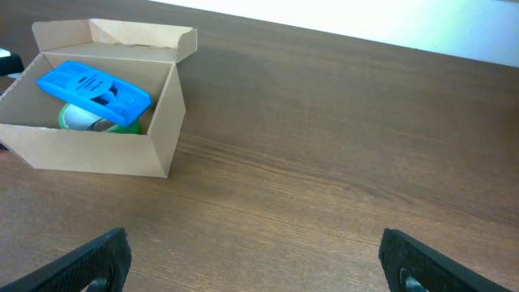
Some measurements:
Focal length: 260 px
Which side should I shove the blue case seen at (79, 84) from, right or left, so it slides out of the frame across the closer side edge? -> Right
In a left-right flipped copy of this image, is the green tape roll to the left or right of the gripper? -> Right
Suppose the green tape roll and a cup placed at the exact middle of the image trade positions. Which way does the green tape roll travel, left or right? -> Right
